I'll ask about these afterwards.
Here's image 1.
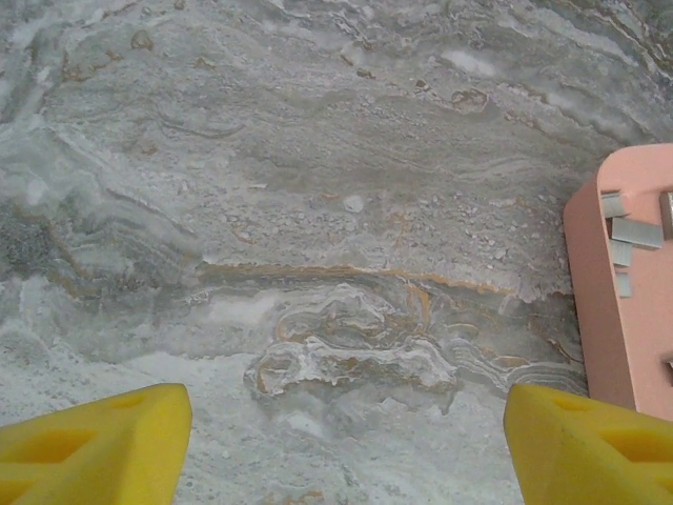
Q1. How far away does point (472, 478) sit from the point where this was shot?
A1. 0.194 m

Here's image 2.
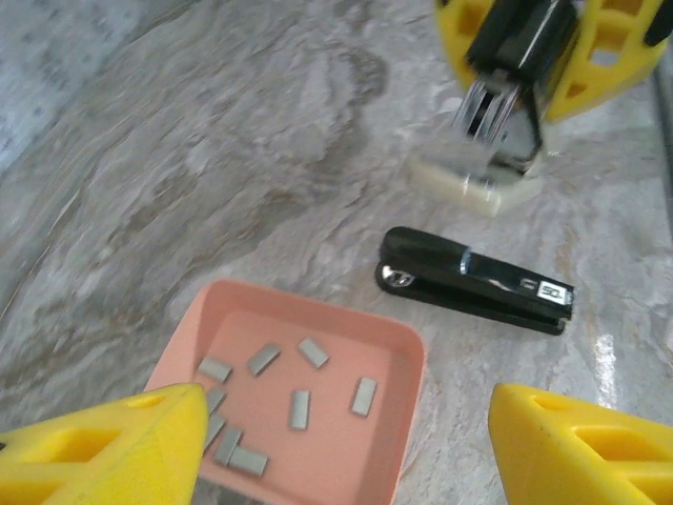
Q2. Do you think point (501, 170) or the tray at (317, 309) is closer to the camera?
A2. point (501, 170)

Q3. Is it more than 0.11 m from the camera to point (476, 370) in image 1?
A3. yes

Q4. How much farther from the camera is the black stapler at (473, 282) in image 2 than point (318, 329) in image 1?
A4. 0.088 m

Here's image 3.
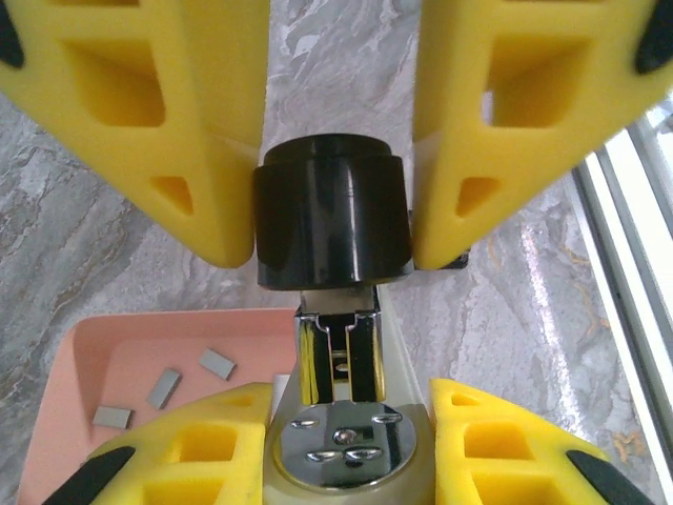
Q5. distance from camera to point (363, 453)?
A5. 0.071 m

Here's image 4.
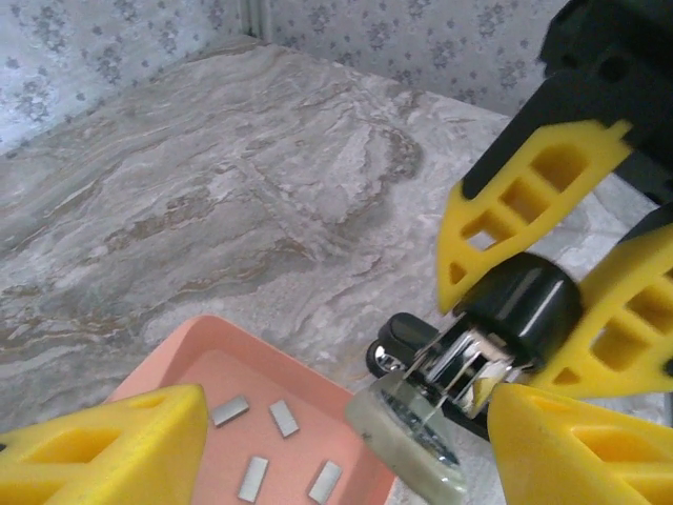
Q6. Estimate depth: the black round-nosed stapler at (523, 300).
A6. 0.102 m

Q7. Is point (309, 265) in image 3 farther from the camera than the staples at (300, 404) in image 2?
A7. no

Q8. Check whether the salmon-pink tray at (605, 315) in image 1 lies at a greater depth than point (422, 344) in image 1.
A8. no

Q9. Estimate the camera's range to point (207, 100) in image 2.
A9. 0.527 m

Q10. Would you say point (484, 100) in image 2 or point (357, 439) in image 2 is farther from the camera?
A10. point (357, 439) in image 2

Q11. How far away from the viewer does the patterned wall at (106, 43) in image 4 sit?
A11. 0.545 m

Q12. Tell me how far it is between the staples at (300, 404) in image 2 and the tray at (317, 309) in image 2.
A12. 0.071 m

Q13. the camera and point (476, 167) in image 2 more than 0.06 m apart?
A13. yes

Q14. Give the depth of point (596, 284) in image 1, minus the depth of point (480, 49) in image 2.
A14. 0.062 m

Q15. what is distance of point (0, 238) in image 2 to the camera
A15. 0.442 m

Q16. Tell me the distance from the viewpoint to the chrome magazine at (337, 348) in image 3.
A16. 0.072 m

